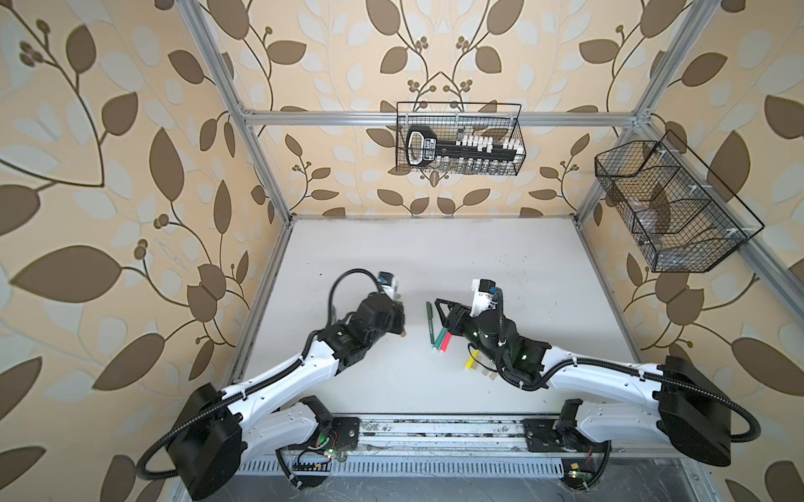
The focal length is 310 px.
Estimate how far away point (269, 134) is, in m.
1.002
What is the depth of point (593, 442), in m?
0.623
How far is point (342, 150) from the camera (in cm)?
103.4
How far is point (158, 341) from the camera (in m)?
0.671
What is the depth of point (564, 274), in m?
1.060
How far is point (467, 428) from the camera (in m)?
0.764
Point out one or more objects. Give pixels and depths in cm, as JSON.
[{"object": "black socket rail tool", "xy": [470, 154], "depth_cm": 84.4}]
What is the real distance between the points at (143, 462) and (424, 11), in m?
0.985
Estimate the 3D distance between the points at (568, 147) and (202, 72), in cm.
109.5
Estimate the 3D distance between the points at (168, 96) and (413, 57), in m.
0.586
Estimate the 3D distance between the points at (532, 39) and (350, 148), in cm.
60.1
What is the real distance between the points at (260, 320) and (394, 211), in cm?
61.8
